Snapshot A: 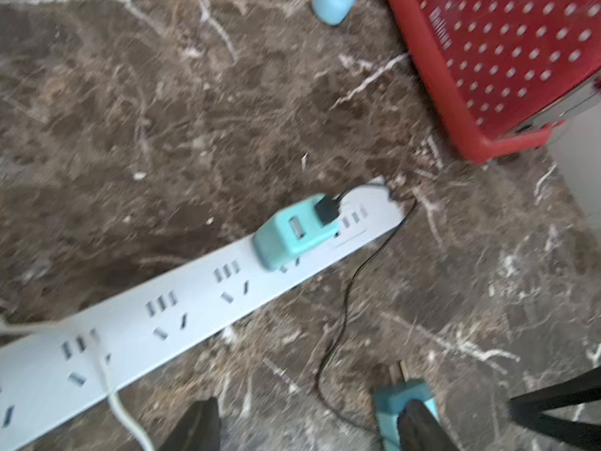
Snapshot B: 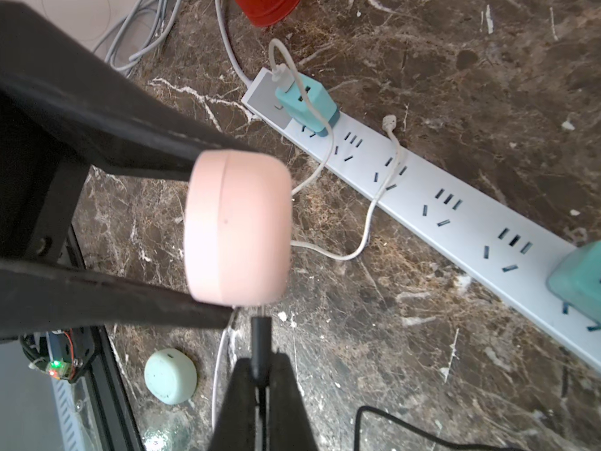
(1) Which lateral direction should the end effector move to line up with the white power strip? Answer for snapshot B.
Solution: Right.
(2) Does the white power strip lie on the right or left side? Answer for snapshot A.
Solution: Left.
